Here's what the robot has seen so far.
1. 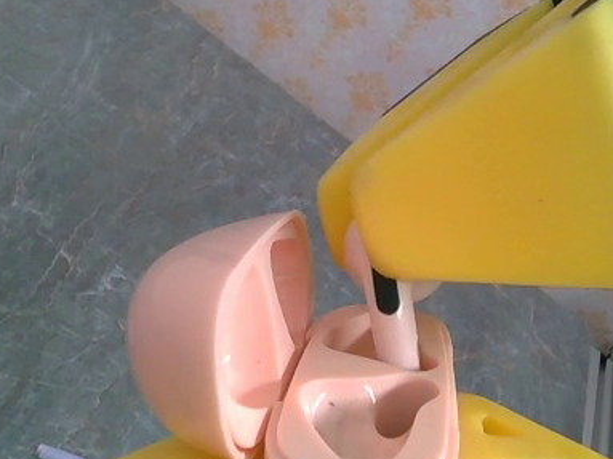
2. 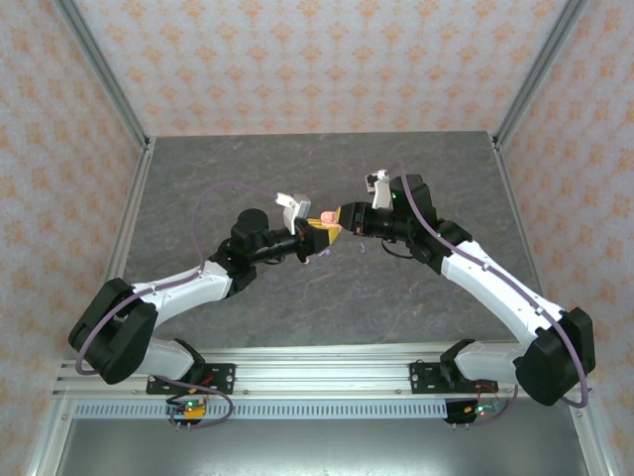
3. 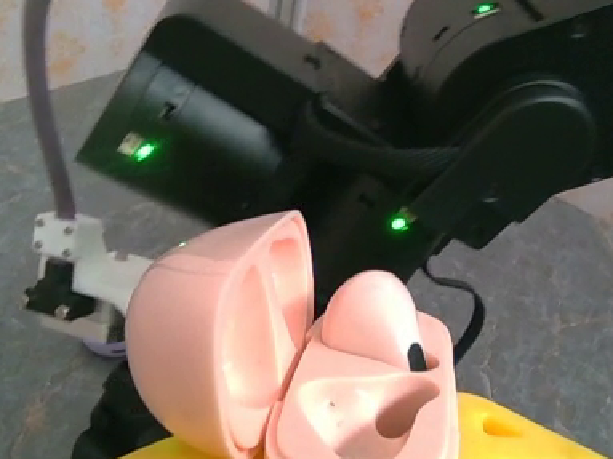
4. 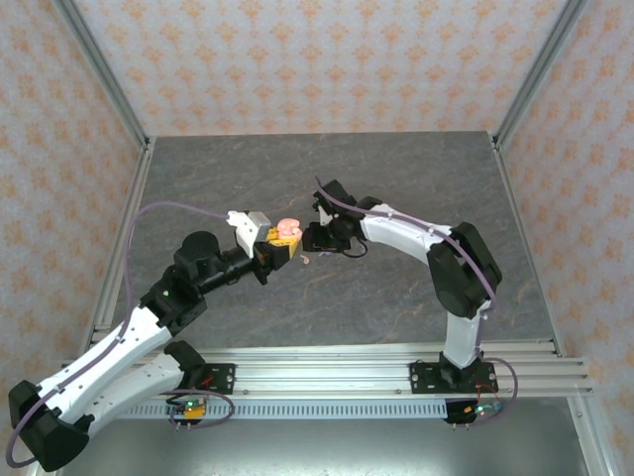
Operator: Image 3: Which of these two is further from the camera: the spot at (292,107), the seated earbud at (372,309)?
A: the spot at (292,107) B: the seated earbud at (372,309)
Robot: A
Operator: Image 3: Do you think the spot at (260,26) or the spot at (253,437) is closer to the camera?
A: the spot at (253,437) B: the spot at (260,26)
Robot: A
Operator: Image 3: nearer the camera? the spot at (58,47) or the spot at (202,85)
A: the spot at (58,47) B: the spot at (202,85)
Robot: B
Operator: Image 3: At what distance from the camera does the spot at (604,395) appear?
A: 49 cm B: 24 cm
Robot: A
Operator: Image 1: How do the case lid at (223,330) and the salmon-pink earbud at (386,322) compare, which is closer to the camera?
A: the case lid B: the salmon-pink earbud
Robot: A
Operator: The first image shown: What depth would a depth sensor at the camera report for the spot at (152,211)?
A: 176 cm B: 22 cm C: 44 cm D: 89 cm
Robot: C
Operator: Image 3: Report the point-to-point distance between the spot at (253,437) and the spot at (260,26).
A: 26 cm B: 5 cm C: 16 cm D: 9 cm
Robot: C
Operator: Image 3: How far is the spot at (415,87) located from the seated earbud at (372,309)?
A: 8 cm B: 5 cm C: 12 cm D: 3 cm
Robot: C
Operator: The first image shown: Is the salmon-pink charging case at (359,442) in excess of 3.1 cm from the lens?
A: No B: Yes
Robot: B
